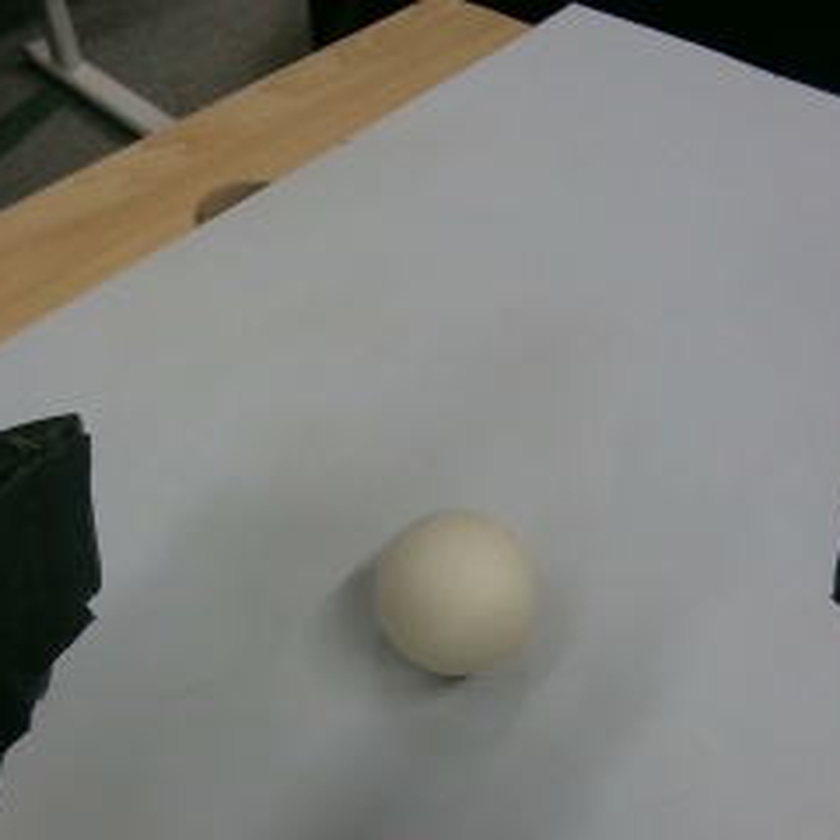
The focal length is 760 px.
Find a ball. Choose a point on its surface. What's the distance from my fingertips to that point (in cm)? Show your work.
Where the fingertips would meet: at (464, 464), depth ≈ 11.2 cm
Ball: at (453, 589), depth ≈ 17.1 cm
Ahead = object depth - fingertip depth = 17.1 - 11.2 = 5.9 cm
Right of the fingertips ≈ 0.3 cm
Down from the fingertips ≈ 3.2 cm
Total distance = √(ahead² + right² + down²) = √(5.9² + 0.3² + 3.2²) = 6.7 cm
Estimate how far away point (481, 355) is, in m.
0.265
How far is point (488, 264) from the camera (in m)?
0.295
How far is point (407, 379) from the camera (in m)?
0.257
